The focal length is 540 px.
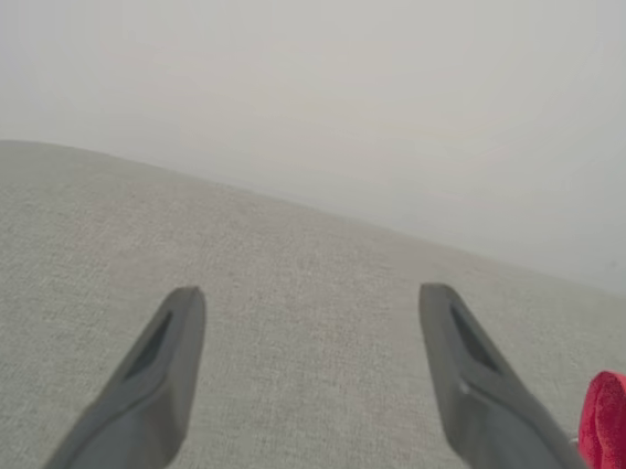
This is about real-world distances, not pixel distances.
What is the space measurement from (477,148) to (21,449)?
53.9 centimetres

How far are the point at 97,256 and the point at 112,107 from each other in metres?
0.351

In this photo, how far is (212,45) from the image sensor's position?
58.1 centimetres

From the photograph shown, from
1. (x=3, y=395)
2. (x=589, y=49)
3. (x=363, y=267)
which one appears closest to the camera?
(x=3, y=395)

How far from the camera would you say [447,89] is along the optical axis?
589mm

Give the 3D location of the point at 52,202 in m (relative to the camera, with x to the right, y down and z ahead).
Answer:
(-0.183, -0.023, 0.381)

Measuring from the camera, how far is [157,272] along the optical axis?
32.9 centimetres

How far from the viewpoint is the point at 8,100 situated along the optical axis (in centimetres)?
63.1

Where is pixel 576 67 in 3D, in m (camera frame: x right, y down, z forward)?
(0.282, -0.179, 0.568)

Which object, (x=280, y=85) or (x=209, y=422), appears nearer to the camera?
(x=209, y=422)

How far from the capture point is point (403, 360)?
30.5cm

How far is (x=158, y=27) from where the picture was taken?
575 mm

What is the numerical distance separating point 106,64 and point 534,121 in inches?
19.10

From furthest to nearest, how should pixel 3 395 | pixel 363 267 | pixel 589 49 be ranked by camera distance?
pixel 589 49 > pixel 363 267 > pixel 3 395

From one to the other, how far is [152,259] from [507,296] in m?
0.241

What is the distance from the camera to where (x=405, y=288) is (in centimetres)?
36.6

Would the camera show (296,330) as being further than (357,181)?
No

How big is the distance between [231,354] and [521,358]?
0.172 m

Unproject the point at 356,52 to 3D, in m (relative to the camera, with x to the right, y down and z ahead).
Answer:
(0.046, -0.196, 0.574)

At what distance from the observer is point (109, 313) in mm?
291

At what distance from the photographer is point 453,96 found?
0.593 m

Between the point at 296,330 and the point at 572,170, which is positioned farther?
the point at 572,170

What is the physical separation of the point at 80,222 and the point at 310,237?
0.521ft
